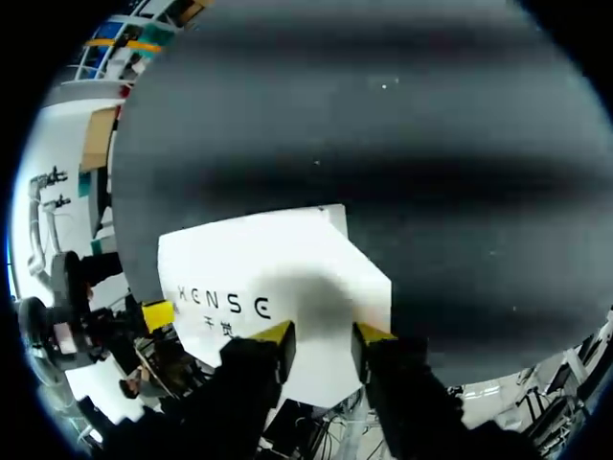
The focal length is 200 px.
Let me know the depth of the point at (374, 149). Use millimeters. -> The point at (374, 149) sits about 125mm away.
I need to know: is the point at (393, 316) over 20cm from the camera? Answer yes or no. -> No.
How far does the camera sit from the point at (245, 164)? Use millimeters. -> Maybe 162mm.
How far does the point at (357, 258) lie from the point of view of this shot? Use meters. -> That's 0.108m.
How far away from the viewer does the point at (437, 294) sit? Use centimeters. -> Approximately 13.2cm.
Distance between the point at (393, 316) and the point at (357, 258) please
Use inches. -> Estimated: 3.0in.
